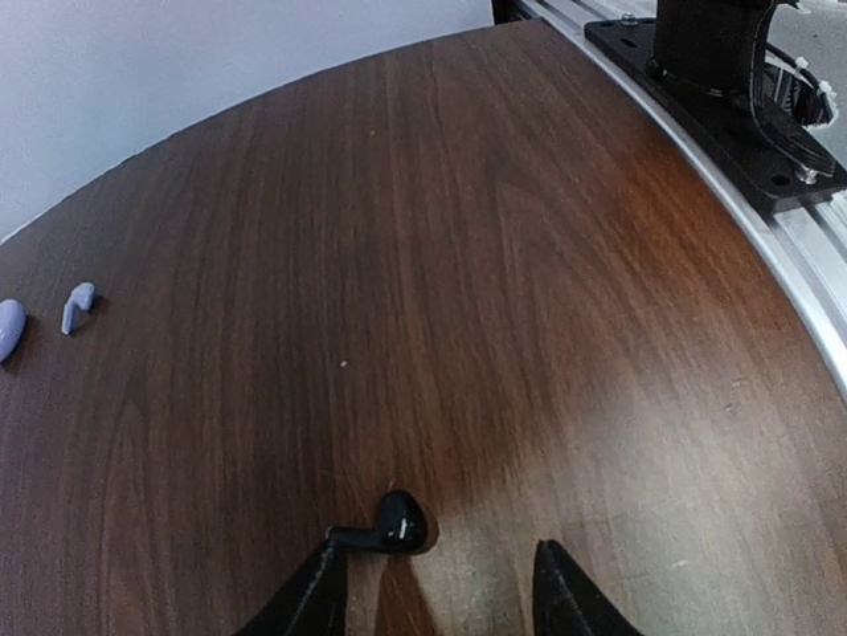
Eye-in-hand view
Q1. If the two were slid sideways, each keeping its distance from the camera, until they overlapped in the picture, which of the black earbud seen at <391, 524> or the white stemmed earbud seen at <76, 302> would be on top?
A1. the black earbud

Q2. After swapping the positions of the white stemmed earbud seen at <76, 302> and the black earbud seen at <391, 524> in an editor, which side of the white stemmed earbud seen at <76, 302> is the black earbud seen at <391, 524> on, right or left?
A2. left

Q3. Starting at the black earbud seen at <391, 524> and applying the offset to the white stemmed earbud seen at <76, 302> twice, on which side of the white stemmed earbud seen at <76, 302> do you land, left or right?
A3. left

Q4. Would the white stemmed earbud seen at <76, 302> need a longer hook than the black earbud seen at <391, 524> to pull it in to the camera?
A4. yes

